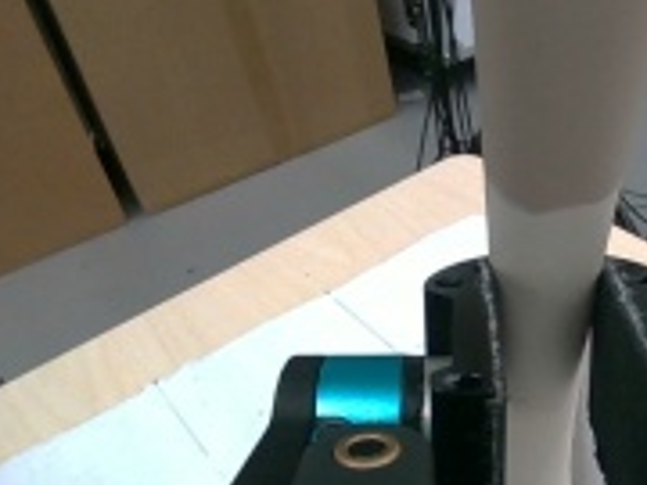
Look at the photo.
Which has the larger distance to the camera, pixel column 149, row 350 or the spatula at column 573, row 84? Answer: Pixel column 149, row 350, it's more distant.
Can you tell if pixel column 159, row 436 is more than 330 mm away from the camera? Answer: yes
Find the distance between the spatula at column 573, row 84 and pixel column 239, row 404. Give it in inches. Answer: Best guess: 17.3 in.
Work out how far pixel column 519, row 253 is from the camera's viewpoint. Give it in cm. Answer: 8.9 cm, roughly.
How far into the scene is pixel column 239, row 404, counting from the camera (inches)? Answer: It's about 19.2 in away.
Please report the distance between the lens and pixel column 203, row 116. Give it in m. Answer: That's 2.061 m.
